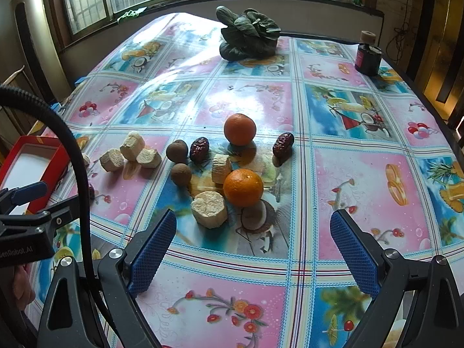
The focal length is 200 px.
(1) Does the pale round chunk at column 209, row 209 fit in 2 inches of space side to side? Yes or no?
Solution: yes
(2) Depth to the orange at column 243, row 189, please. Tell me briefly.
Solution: That's 6.2 inches.
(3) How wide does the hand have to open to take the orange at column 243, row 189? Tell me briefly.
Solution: Just about 1.3 inches.
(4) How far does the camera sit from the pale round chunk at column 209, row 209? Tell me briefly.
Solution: Roughly 6.2 inches from the viewpoint.
